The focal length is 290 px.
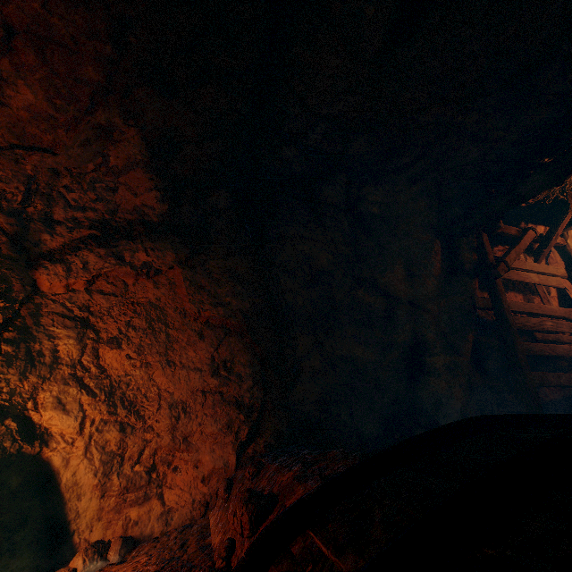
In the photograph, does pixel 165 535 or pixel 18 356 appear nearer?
pixel 165 535

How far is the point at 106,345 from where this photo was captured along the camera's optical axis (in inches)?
144

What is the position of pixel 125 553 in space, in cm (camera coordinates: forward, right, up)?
(291, -163, -272)

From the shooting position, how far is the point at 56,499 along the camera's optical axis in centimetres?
325

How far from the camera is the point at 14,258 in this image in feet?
11.5

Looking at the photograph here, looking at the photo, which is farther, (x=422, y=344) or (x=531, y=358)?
(x=531, y=358)

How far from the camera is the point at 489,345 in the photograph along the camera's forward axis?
18.9ft

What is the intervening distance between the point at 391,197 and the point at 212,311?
13.8 ft

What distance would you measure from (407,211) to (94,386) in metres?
6.00

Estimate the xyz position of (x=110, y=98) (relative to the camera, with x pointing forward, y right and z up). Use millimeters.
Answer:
(3180, -1953, 2082)

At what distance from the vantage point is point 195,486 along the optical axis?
325 centimetres

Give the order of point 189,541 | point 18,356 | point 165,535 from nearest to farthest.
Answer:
point 189,541, point 165,535, point 18,356

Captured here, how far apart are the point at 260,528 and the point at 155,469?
2.18 m

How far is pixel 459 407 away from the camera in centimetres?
511

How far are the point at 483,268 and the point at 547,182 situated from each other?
5.63ft

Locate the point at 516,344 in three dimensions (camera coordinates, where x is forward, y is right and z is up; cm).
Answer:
(493, 397, -101)

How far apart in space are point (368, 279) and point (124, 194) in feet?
13.7

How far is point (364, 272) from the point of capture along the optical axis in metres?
5.25

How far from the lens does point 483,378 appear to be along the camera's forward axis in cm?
561

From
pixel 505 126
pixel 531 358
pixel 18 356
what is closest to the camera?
pixel 18 356

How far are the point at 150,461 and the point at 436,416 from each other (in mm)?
4560

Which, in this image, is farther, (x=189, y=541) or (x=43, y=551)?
(x=43, y=551)

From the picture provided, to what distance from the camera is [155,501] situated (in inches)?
127
